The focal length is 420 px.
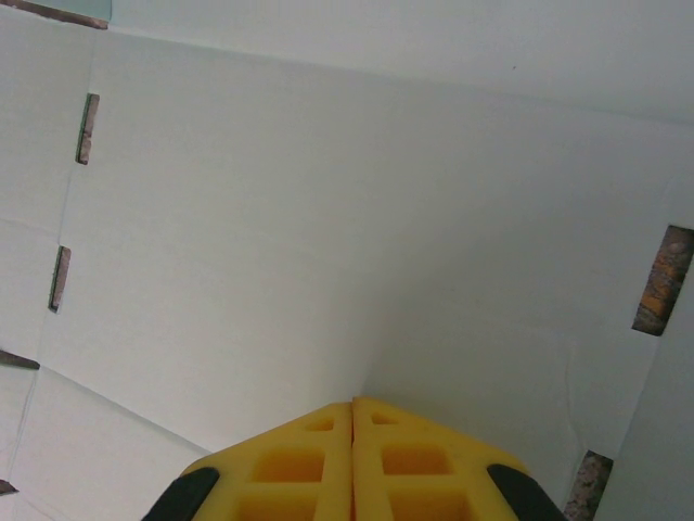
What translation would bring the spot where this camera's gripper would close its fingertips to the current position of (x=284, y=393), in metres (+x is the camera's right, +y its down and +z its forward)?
(-0.017, -0.003, 0.010)

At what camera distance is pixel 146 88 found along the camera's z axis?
0.371 ft

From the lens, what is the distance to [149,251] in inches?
4.52

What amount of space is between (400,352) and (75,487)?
0.111m

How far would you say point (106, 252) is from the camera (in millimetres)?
119

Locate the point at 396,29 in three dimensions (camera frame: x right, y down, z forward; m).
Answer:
(0.010, -0.050, 0.092)

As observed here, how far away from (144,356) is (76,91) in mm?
79

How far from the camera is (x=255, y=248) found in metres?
0.104

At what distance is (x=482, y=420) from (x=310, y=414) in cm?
3.6

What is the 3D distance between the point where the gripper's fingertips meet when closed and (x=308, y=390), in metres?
0.014

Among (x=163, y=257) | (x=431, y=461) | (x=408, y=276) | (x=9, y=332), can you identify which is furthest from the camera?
(x=9, y=332)

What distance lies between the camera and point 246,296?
105 mm

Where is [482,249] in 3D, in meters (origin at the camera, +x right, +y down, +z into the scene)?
(0.028, -0.002, 0.088)

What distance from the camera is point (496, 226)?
3.42 inches

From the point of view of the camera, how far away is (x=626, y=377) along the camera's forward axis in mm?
80

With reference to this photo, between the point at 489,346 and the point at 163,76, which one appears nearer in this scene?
the point at 489,346

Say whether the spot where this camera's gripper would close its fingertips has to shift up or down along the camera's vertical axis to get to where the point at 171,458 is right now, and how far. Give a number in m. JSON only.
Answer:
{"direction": "down", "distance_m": 0.017}

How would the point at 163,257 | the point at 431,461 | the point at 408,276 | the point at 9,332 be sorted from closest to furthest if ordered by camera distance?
the point at 431,461 → the point at 408,276 → the point at 163,257 → the point at 9,332

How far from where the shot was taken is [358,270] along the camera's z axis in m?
0.096

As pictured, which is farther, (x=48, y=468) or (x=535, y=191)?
(x=48, y=468)

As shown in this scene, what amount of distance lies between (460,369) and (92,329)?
0.339 ft

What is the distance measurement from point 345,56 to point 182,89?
0.045 meters

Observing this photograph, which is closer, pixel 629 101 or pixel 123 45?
pixel 629 101

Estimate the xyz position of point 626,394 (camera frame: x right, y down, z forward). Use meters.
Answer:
(0.053, 0.026, 0.080)

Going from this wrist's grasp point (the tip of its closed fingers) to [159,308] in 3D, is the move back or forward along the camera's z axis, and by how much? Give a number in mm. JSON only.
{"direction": "forward", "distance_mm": 21}

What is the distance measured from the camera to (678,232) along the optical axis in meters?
0.077

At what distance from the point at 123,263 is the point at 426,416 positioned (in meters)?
0.090
